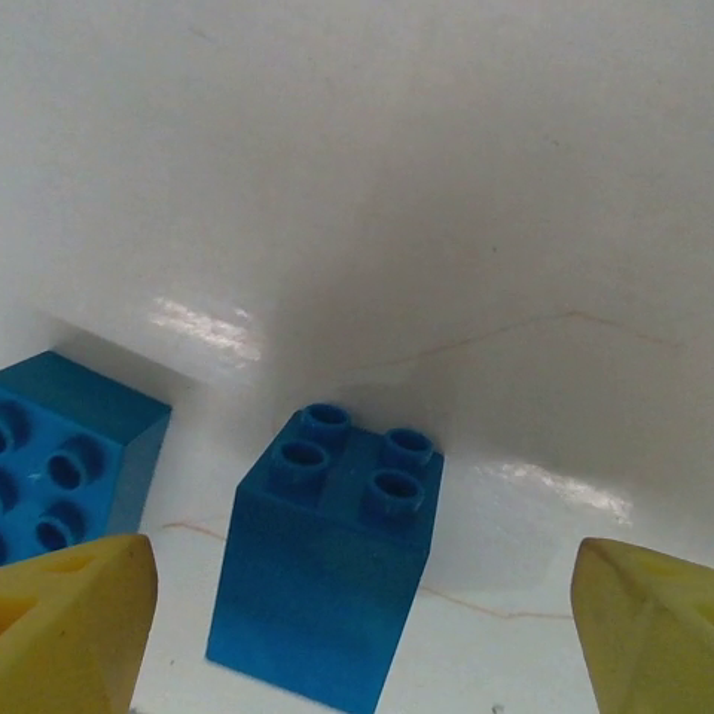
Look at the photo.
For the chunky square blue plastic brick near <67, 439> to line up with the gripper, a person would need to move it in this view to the right.
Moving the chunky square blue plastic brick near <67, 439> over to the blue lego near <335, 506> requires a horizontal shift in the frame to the right.
